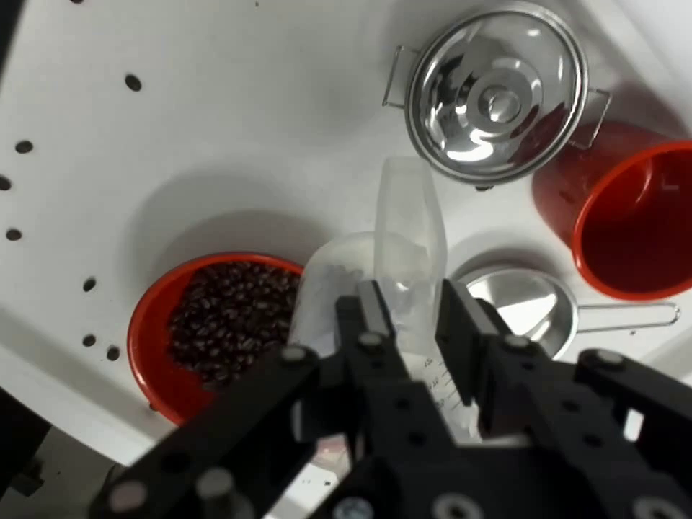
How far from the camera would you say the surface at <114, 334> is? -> 403 mm.
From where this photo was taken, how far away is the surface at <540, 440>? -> 96 mm.
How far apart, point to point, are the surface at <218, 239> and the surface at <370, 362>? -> 271 mm.
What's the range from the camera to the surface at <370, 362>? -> 121 mm.
